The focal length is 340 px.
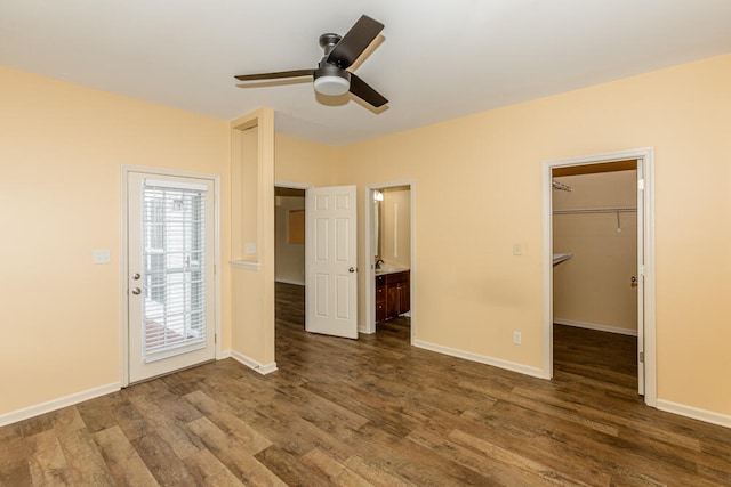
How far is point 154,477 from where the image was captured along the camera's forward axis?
6.68ft

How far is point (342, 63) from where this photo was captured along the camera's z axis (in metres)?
2.06

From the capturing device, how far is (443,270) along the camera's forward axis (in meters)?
4.06

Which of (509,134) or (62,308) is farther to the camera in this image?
(509,134)

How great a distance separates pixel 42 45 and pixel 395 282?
468 centimetres

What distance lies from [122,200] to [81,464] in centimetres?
217

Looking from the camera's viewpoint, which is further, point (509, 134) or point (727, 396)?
point (509, 134)

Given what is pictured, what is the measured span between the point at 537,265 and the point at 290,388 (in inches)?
107

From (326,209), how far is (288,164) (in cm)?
80

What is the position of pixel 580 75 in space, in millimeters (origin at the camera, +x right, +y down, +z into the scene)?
(1825, -1423, 2842)

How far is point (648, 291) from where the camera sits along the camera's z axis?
2809mm

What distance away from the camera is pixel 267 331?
3.56m

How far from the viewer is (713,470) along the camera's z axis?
2055 millimetres

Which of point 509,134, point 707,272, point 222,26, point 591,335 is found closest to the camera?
point 222,26

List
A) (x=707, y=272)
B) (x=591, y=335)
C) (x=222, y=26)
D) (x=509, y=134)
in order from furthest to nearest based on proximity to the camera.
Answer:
(x=591, y=335) > (x=509, y=134) > (x=707, y=272) > (x=222, y=26)

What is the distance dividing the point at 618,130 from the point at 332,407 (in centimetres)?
344

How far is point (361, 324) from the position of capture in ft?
16.3

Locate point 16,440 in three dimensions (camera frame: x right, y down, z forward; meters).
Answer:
(-2.50, 1.41, 2.40)

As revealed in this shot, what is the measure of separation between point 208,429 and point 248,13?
288 cm

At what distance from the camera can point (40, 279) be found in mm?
2773

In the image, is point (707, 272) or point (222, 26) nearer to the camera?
point (222, 26)

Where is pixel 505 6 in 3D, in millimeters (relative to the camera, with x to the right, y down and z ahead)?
(826, -1403, 1979)

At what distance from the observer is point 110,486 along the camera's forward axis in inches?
77.7
